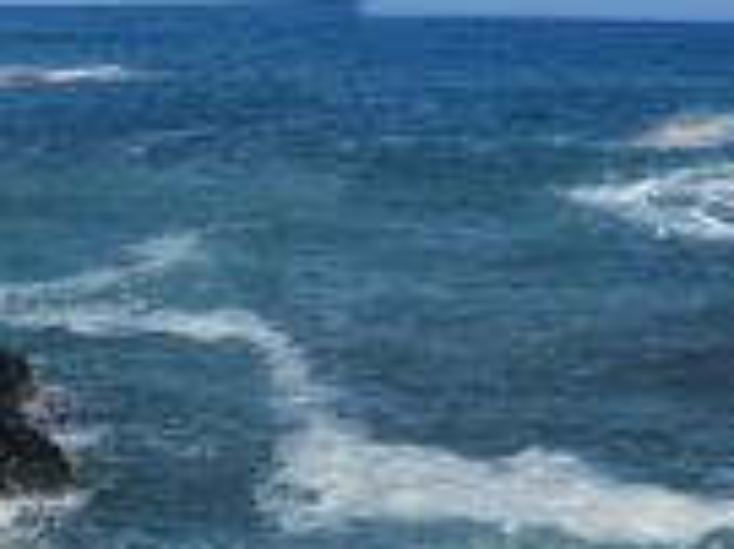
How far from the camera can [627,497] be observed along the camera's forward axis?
2169 cm

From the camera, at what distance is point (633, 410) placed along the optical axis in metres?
25.8

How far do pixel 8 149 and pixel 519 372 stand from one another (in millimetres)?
36819

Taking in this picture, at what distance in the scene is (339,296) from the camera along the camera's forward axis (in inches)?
1384

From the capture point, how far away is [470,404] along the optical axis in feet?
86.9

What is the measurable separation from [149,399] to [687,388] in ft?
16.7

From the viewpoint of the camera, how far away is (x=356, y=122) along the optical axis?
7649 cm

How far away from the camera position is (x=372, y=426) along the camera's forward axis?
2532 cm

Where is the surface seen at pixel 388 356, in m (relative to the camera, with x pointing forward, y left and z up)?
(29.77, -0.35, -0.89)

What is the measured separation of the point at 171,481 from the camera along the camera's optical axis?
75.7 feet

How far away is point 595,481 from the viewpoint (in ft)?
73.6

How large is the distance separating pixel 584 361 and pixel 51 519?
28.2ft

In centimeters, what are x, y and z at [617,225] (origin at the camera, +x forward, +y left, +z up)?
(4459, -416, 80)

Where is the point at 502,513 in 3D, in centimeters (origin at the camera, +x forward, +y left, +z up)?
(2134, -111, -189)

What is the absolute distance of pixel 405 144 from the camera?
218 ft
